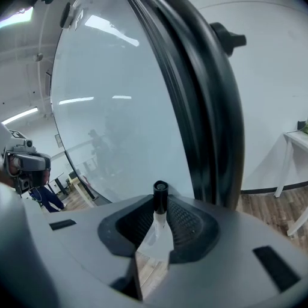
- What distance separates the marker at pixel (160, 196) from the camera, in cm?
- Depth: 10.4 centimetres.
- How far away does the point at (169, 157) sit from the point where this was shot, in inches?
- Roughly 3.3 inches.
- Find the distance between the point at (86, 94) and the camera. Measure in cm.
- Its depth is about 12.2 centimetres.
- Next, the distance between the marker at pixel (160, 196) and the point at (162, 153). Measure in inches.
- About 2.2 inches, straight-line.
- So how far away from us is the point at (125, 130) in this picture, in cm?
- Roughly 10.3 centimetres.
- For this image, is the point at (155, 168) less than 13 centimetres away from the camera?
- yep
